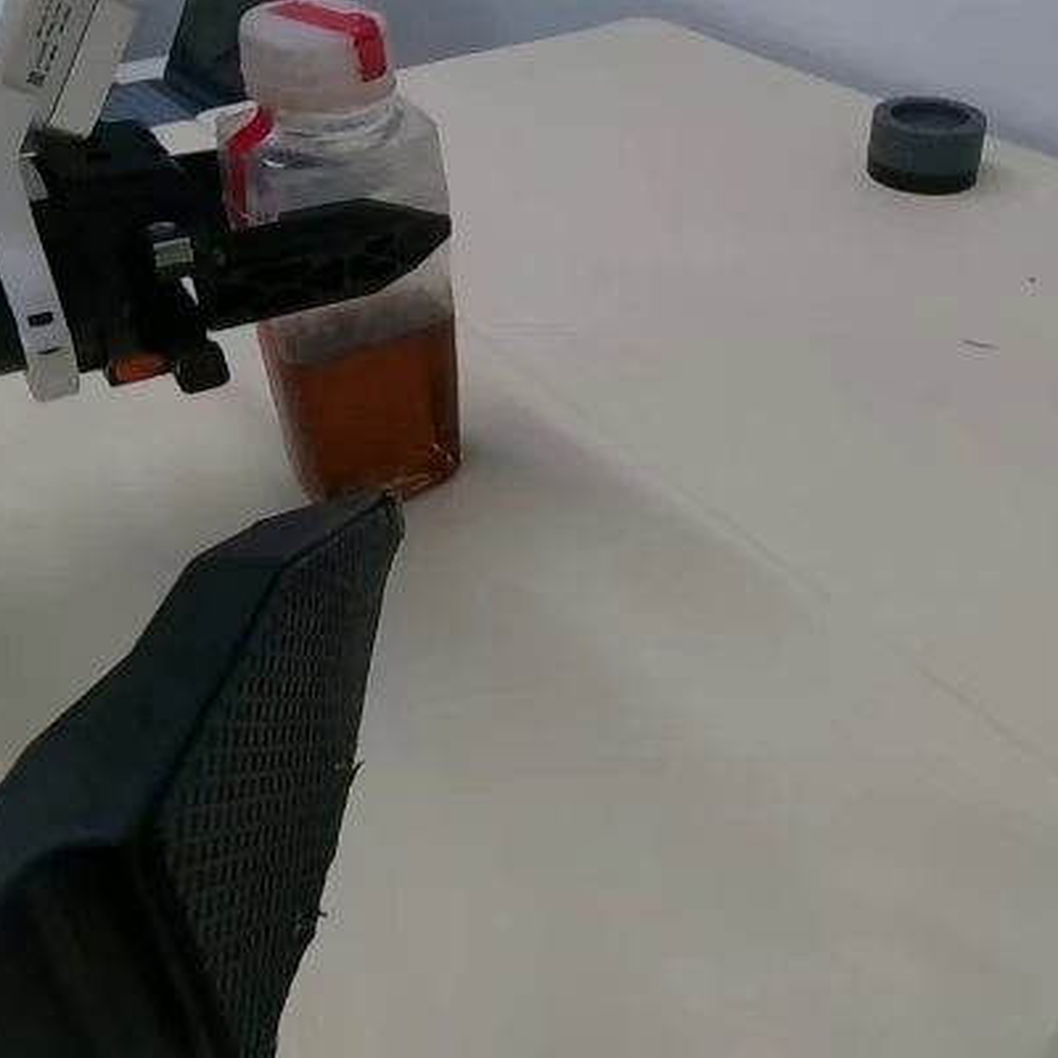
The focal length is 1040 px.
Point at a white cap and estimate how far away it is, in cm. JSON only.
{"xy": [318, 54], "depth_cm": 26.3}
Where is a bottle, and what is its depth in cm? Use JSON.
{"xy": [358, 368], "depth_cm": 31.4}
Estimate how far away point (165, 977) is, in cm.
5.9
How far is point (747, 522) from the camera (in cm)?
34.6
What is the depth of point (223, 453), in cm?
36.9
